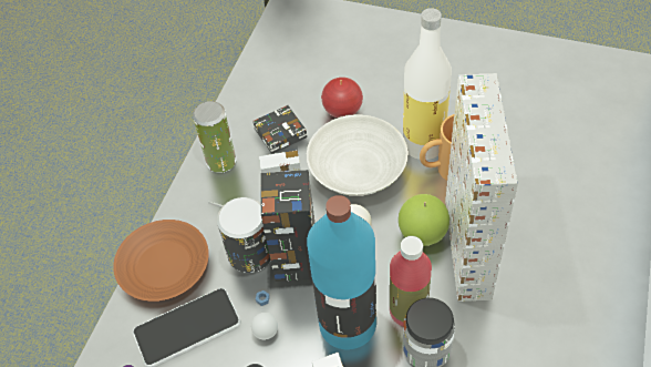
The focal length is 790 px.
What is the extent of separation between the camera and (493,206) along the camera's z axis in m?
1.015

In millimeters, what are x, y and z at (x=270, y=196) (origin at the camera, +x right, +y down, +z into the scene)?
(-77, 19, 1127)

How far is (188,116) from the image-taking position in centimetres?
259.0

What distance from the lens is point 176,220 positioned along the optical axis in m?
1.319

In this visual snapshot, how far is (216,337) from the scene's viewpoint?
1212mm

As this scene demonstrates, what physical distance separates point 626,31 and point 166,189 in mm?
1650

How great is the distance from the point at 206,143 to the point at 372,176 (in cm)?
28.6

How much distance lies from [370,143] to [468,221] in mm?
393

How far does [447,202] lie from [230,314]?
391mm

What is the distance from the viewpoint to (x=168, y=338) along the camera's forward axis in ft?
3.961

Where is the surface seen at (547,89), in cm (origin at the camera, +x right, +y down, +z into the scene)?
(41.8, -17.7, 147.0)

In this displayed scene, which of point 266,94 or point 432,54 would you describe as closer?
point 432,54

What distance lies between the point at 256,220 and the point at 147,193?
4.227 feet

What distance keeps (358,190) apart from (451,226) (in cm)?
17.8

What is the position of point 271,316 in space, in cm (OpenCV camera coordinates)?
(-7.9, 19.7, 119.0)

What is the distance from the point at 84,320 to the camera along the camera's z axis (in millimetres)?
2175

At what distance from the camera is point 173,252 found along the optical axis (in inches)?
51.28

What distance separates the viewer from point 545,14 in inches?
109.59

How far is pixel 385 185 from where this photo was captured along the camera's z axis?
1307 mm
